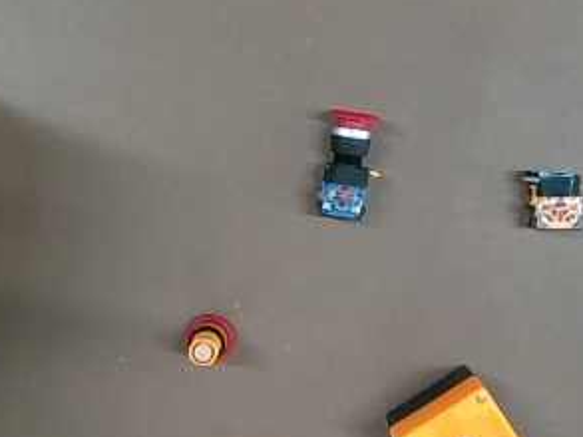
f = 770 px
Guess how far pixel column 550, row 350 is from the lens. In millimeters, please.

Roughly 602 mm.

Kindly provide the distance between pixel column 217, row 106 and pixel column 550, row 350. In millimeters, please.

Roughly 322 mm.

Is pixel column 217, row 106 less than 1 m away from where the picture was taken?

Yes.

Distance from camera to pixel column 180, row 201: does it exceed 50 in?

No.

